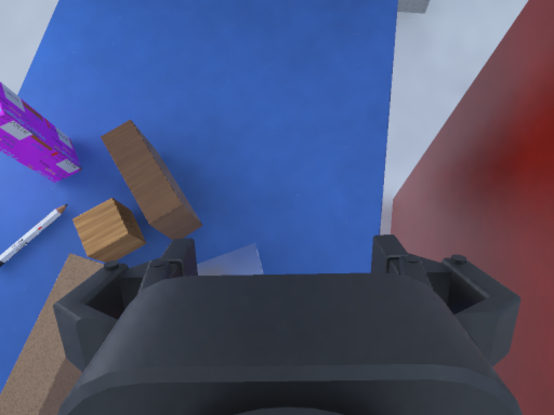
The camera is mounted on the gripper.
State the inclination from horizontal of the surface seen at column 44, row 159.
~90°
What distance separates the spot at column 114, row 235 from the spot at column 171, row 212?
~0.081 m
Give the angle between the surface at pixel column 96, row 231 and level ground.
~0°
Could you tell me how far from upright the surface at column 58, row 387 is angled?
~0°
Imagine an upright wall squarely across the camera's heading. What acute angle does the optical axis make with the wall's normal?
~71°
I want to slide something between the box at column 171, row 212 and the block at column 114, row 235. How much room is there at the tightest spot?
~0.028 m
